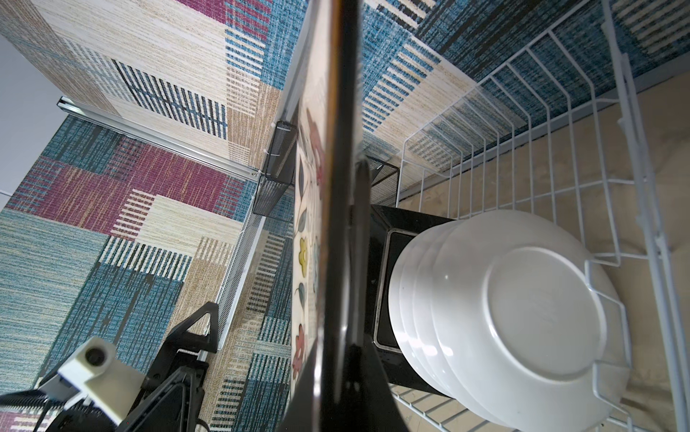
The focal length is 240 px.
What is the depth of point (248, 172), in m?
0.841
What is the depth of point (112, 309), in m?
0.642
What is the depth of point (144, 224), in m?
0.710
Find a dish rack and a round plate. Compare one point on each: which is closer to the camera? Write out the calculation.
Dish rack: pixel (478, 132), depth ≈ 46.1 cm
Round plate: pixel (525, 329), depth ≈ 21.8 cm
Compare the depths: 21.8 < 46.1
Closer to the camera: round plate
